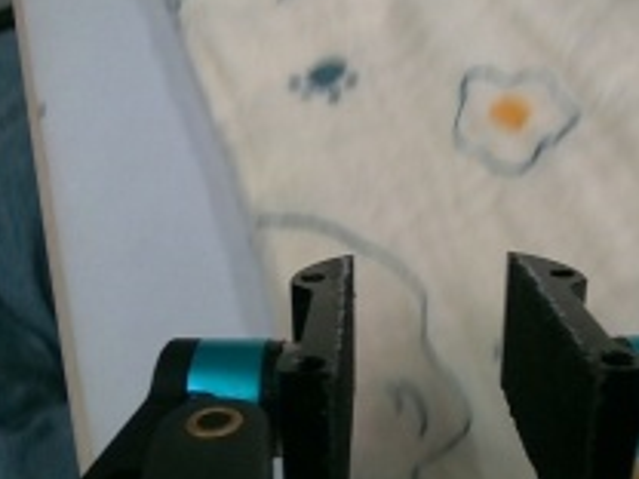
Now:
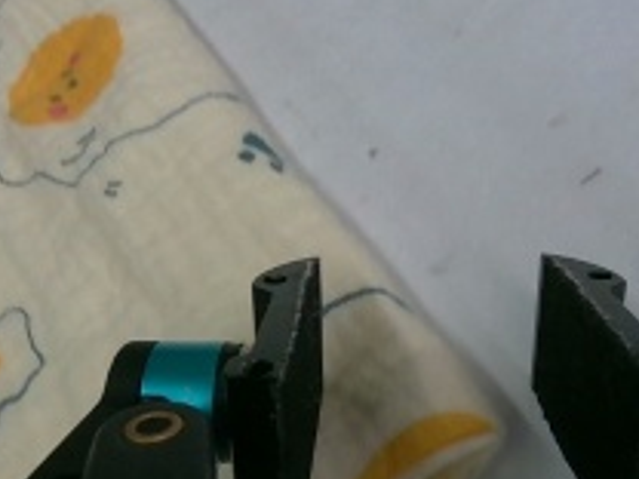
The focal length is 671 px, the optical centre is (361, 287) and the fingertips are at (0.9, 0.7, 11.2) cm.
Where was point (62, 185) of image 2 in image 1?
out of view
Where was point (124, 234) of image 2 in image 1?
out of view
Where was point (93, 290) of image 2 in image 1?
[632, 62]
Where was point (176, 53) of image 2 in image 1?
out of view
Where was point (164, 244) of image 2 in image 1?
out of view
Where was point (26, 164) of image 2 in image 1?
out of view
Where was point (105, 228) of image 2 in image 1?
out of view
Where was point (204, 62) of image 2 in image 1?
out of view
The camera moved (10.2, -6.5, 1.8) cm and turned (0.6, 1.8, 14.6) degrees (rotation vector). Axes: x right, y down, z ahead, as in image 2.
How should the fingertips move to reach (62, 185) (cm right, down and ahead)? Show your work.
In image 1: out of view, so can't triangulate
Estimated depth ~ 14.8 cm
Right of the camera = (x - centre x) * depth / focal length = (62 - 361) * 14.8 / 671 = -6.6 cm
Down from the camera = (y - centre y) * depth / focal length = (185 - 287) * 14.8 / 671 = -2.2 cm
Offset = (right, down, depth) - fingertips = (-6.6, -2.2, 14.8) - (0.9, 0.7, 11.2) = (-7.5, -2.9, 3.6) cm
Would the fingertips close on that exact spot? no
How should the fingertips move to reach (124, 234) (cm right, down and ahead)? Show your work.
In image 1: out of view, so can't triangulate
Estimated depth ~ 13.4 cm
Right of the camera = (x - centre x) * depth / focal length = (124 - 361) * 13.4 / 671 = -4.7 cm
Down from the camera = (y - centre y) * depth / focal length = (234 - 287) * 13.4 / 671 = -1.1 cm
Offset = (right, down, depth) - fingertips = (-4.7, -1.1, 13.4) - (0.9, 0.7, 11.2) = (-5.6, -1.8, 2.2) cm
Would the fingertips close on that exact spot? no
